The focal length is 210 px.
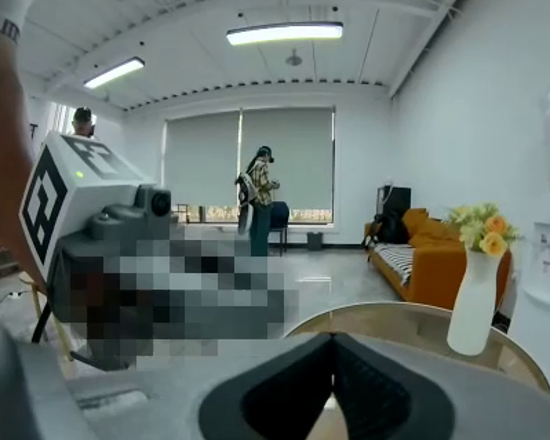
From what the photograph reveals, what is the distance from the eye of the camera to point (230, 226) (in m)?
4.104

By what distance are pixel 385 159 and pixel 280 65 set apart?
238.5 cm

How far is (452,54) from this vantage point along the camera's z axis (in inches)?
50.61

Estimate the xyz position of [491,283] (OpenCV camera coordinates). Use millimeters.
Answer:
(423, 130, 261)

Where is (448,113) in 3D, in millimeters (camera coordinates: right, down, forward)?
(1701, -1149, 1520)

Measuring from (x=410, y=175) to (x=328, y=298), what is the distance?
87.04 inches

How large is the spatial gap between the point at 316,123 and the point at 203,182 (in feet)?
8.104

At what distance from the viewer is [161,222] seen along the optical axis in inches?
6.40

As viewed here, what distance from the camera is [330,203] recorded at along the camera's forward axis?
3.682 meters

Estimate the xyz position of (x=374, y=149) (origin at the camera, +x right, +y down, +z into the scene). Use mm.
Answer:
(1714, -1294, 3325)

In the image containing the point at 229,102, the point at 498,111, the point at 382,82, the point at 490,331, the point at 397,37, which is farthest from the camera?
the point at 229,102

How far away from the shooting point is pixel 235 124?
158.95 inches

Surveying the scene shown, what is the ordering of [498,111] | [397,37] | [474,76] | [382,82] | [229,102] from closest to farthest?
[498,111] → [474,76] → [397,37] → [382,82] → [229,102]

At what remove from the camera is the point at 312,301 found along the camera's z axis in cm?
165.3

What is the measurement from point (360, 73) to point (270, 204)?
8.778 ft

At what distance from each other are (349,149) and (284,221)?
5.709 ft

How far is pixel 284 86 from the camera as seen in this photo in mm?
3561

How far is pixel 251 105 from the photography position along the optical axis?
12.770 ft

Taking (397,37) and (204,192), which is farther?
(204,192)

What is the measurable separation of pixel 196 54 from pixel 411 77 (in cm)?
324.2

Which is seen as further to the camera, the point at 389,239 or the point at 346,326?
the point at 389,239

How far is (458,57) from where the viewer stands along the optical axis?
1.205 m

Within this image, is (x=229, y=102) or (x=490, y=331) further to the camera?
(x=229, y=102)
